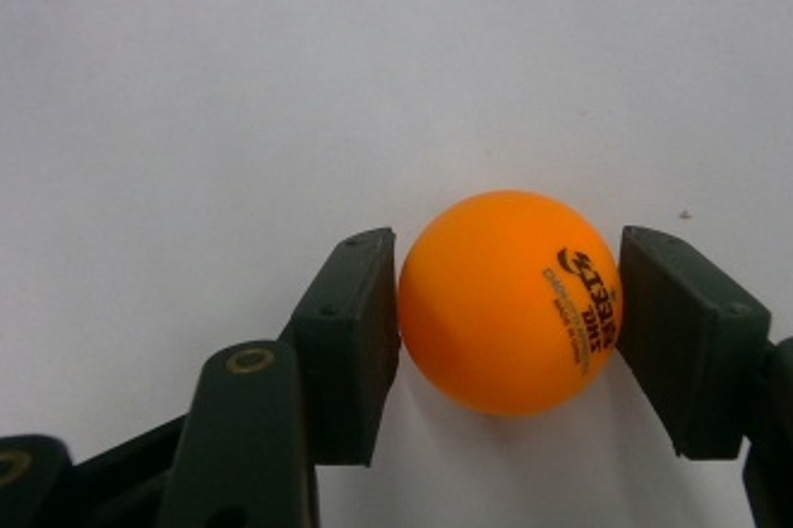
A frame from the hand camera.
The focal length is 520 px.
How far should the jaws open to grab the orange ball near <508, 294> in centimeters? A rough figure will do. 4 cm.
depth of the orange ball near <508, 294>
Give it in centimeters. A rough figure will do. 8 cm.
